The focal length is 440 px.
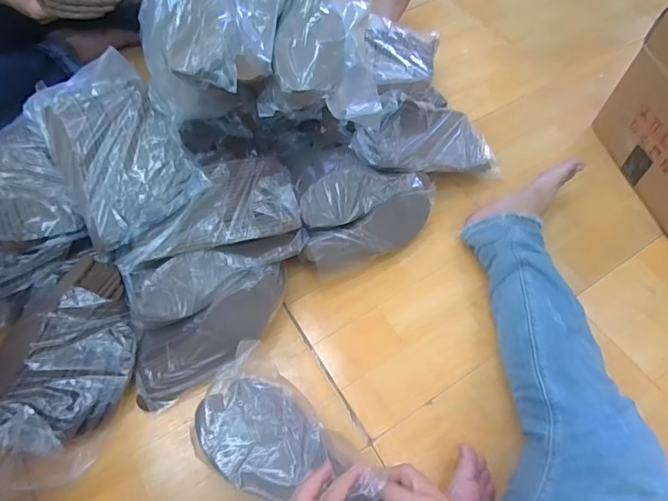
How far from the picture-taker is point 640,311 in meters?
0.70

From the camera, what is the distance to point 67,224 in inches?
24.40

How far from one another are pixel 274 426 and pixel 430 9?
1034 mm

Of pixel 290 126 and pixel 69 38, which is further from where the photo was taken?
pixel 69 38

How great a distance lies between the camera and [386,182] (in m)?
0.71

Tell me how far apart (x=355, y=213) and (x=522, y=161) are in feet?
1.35

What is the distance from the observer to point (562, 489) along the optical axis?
0.45 m

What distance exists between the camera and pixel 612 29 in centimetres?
113.6

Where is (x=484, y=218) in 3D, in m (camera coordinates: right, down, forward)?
(0.256, -0.055, 0.744)

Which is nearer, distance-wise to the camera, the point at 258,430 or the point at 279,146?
the point at 258,430

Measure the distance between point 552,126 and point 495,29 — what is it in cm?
32.8

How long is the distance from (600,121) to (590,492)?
2.434ft

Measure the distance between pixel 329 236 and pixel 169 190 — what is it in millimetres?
236

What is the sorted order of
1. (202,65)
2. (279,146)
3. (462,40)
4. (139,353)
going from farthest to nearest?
(462,40) → (279,146) → (139,353) → (202,65)

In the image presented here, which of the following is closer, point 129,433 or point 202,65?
point 202,65

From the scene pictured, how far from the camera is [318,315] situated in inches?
27.54

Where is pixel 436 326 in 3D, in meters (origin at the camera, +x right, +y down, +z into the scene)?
(0.162, 0.120, 0.692)

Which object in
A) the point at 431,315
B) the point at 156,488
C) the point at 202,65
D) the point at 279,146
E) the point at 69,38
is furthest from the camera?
the point at 69,38

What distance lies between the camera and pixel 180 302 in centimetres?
61.0

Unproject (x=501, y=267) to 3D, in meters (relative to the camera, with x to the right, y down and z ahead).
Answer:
(0.257, 0.025, 0.671)

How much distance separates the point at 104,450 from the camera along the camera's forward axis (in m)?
0.59

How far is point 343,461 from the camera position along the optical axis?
481mm

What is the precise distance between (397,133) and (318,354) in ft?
1.28
